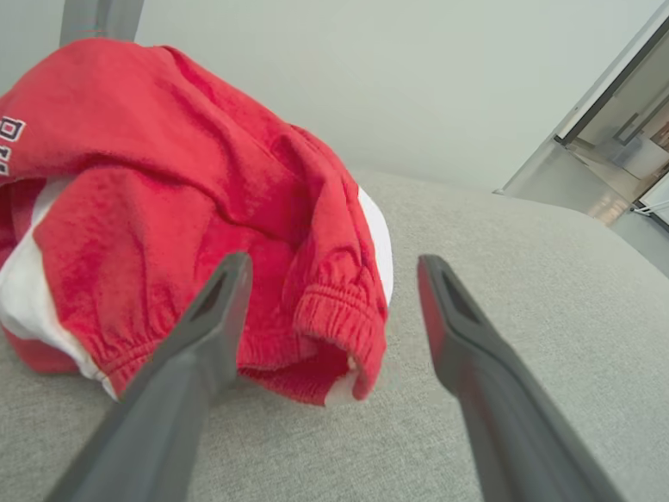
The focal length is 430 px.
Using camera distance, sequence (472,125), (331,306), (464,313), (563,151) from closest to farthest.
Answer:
(464,313)
(331,306)
(472,125)
(563,151)

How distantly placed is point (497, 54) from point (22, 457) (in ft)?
2.851

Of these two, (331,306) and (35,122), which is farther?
(35,122)

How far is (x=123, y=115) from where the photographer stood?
0.165 m

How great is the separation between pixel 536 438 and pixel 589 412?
0.295 m

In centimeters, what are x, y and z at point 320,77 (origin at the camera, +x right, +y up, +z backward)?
(-2.2, 27.4, -66.7)

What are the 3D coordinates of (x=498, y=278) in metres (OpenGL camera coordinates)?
(0.154, -0.026, -0.399)

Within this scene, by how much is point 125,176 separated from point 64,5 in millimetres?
468

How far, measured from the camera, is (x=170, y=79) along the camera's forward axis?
0.186m

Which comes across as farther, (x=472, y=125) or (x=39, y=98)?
(x=472, y=125)

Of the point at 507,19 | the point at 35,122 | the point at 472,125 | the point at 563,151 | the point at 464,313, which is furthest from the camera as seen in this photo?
the point at 563,151

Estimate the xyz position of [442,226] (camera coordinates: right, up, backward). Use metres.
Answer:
(0.111, 0.025, -0.434)

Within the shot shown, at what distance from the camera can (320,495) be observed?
172 mm

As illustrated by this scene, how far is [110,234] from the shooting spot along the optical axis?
5.89 inches

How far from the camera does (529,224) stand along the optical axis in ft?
1.887

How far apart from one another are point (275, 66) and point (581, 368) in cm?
54.9

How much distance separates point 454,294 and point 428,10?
694mm

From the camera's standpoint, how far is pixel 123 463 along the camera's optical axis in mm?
59

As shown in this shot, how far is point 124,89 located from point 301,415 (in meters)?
0.165

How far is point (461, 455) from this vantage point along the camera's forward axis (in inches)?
8.45

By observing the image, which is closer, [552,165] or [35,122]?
[35,122]

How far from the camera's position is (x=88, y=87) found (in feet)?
0.557

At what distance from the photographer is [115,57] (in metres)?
0.184
